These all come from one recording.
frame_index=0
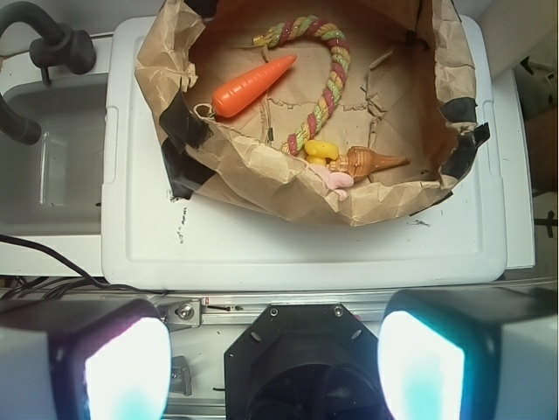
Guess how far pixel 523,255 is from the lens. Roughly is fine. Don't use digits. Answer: Eleven inches
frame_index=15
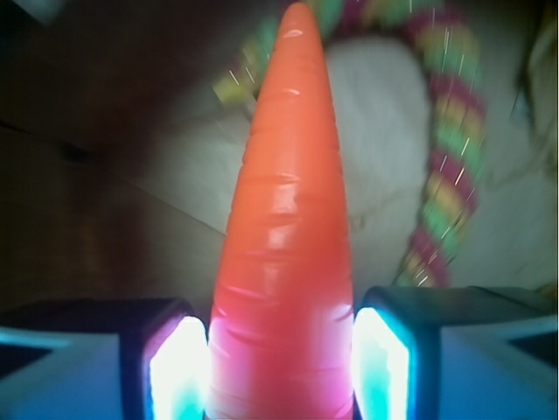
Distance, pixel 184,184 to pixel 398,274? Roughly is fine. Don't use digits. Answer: Four inches
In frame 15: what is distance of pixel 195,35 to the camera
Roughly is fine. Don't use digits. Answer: Four inches
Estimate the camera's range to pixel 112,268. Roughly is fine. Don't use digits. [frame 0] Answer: Twelve inches
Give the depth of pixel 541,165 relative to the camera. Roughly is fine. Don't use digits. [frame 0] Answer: Twelve inches
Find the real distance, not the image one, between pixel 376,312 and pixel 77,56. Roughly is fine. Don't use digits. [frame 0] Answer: Sixteen inches
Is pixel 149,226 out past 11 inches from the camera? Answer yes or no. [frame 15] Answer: No
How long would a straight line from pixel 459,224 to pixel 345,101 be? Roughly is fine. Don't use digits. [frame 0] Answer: Seven inches
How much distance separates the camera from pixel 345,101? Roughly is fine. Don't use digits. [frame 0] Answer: Twelve inches
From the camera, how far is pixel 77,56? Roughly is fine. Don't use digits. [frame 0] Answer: Twelve inches
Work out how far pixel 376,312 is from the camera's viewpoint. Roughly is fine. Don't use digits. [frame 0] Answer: Eleven inches
